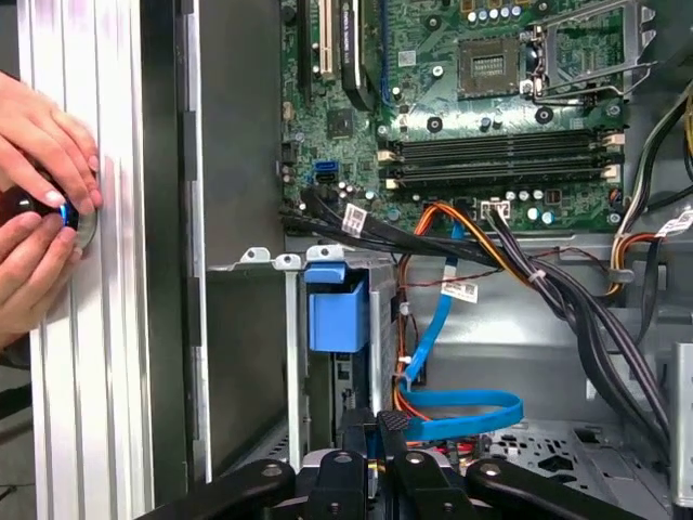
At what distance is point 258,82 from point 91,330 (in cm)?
29.8

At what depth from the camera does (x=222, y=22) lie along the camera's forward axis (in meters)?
0.238

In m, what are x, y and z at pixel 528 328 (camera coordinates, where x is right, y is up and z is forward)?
(0.139, -0.048, 0.322)

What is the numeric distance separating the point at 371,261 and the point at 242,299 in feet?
0.321

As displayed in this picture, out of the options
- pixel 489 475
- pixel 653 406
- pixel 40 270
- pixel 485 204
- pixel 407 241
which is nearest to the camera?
pixel 489 475

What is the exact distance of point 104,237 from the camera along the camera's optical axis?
16.38 inches

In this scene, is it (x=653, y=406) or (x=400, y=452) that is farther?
(x=653, y=406)

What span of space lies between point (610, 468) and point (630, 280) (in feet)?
0.388

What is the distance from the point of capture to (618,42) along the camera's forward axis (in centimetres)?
28.4

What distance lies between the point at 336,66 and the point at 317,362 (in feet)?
0.766

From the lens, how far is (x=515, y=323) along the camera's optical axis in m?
0.324

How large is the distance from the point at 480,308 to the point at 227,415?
0.198m

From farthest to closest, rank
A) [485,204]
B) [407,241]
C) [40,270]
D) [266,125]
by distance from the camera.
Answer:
[40,270], [266,125], [485,204], [407,241]

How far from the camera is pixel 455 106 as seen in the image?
31.3 cm

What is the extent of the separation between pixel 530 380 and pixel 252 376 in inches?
8.06

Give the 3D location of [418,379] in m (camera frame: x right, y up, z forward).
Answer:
(0.058, -0.090, 0.335)

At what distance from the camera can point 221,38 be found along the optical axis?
237 millimetres

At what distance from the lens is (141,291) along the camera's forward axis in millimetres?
407

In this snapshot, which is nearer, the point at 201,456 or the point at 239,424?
the point at 201,456

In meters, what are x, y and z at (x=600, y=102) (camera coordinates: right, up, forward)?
(0.174, 0.110, 0.288)

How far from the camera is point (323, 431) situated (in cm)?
20.1

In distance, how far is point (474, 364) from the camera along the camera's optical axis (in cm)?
33.2

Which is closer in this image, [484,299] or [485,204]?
[485,204]
